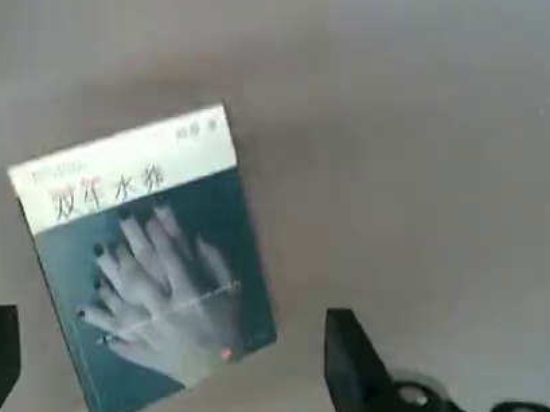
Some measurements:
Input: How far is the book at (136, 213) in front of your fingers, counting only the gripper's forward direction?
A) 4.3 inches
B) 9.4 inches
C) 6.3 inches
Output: B)
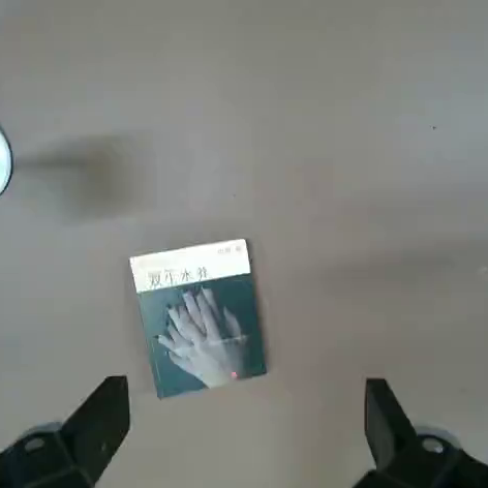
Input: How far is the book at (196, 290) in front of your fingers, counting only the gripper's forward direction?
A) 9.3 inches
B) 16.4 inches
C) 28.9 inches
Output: B)
